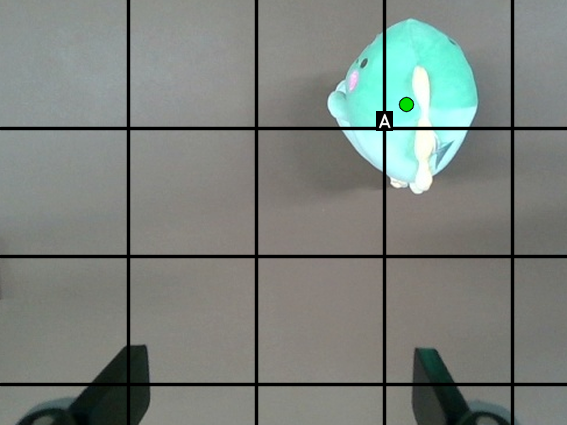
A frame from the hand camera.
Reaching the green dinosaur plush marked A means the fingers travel 3.1 inches to the right, 4.2 inches up and 7.0 inches forward.
